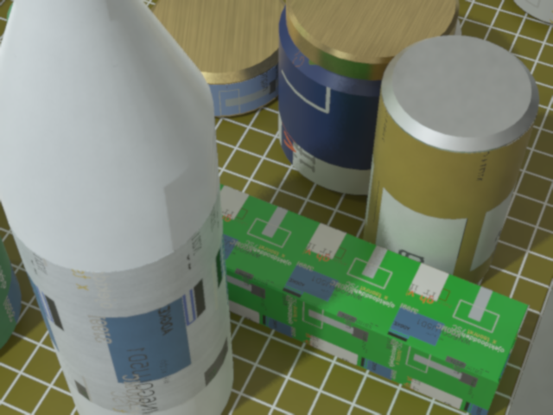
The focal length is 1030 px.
Prompt: camera to the box located at (367, 303) distance pls
Report lengths in metres.
Response: That's 0.463 meters.

Prompt: I need the depth offset of the point at (248, 166) relative to the point at (115, 151), please. Report lengths in metres.
Response: by 0.255 meters

Prompt: Q: distance between the point at (115, 151) and the can located at (448, 151), in metres?
Response: Roughly 0.161 meters in a straight line.

Prompt: For my depth test, please say which of the point at (151, 276) and the can located at (448, 151) is the farther object.
Response: The can located at (448, 151) is farther.

Prompt: What's the camera depth reading for the point at (403, 357), in metres?
Response: Roughly 0.461 meters.

Prompt: Let me know the depth of the point at (388, 13). Report lengths in metres.
Response: The point at (388, 13) sits about 0.483 meters away.

Prompt: I want to know how far the point at (100, 143) is from the camera. Report lengths in metres.
Response: Somewhere near 0.302 meters.

Prompt: What's the camera depth reading for the point at (541, 242), in metres?
Response: Looks like 0.530 meters.

